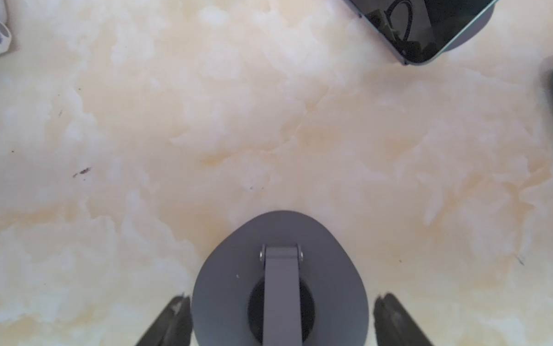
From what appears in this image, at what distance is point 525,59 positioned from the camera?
18.2cm

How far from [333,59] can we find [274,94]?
0.137 ft

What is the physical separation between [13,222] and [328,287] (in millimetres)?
170

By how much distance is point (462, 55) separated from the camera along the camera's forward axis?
18.2 cm

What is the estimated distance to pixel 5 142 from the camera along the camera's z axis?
0.176m

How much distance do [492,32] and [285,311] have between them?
7.69 inches

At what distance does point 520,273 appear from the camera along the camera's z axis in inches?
6.57

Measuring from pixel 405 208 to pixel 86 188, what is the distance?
0.174 m

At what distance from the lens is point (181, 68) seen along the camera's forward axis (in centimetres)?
18.1

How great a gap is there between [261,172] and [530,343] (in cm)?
15.8

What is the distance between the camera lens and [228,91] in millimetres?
180

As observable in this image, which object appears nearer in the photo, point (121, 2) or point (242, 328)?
point (242, 328)

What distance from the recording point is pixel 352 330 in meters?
0.161

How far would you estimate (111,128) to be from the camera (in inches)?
6.96

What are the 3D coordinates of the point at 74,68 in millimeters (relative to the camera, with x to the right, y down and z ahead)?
(-121, -59, 182)

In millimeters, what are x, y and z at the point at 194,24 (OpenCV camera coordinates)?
(-51, -87, 185)

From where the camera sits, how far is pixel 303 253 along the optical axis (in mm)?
166

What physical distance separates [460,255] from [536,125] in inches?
3.42

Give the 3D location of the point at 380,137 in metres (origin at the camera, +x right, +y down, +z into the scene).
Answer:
(0.060, -0.019, 0.176)
